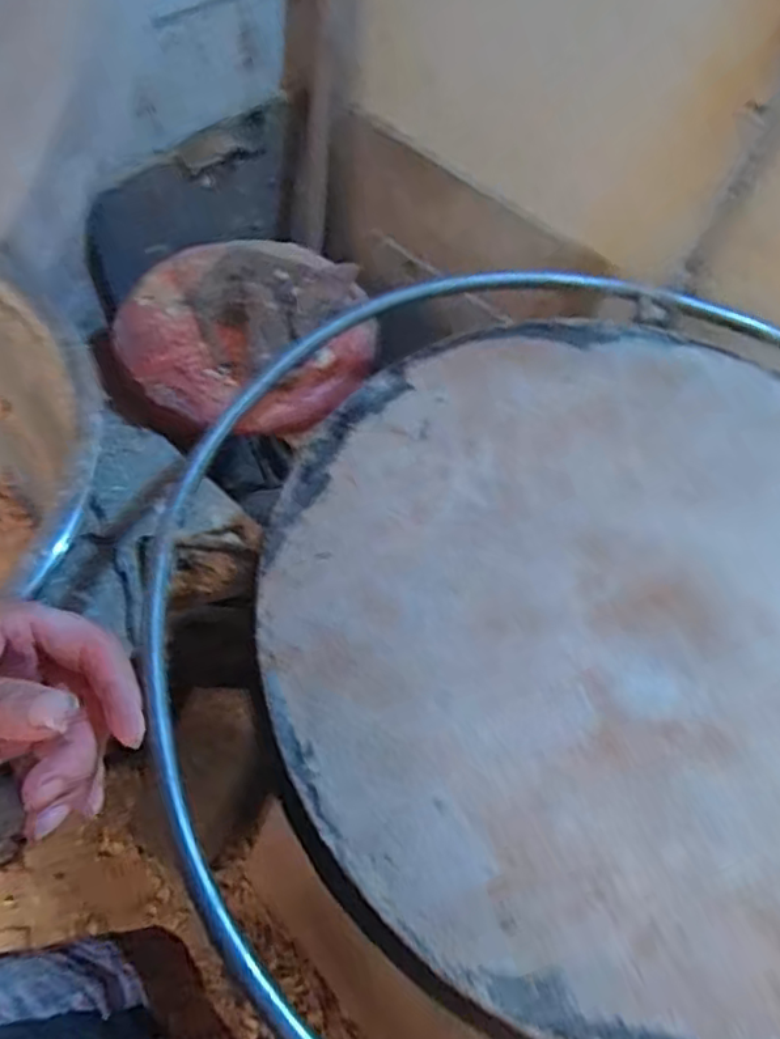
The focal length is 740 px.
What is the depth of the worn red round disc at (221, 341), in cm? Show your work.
Edges: (105, 343), (377, 343)
Actual size ≈ 34.5 cm
Size in pixels = 377 − 105 = 272 px
Depth = focal length × actual size ÷ size in pixels = 740 × 34.5 ÷ 272 = 93.9 cm
